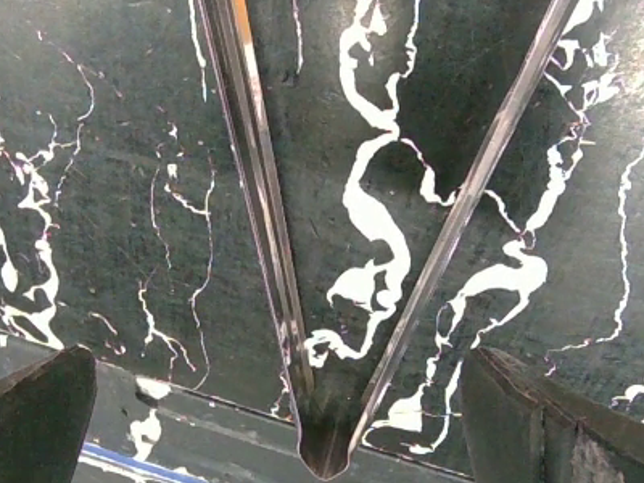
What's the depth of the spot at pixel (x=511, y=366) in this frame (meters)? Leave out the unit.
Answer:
0.127
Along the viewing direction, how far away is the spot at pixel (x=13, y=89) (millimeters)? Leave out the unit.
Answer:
197
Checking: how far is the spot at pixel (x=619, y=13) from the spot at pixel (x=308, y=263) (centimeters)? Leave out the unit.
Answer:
11.1
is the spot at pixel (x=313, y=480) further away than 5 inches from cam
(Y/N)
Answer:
Y.
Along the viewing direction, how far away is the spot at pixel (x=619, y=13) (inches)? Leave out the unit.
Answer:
5.8
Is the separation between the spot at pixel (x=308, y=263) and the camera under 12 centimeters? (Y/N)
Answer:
N.
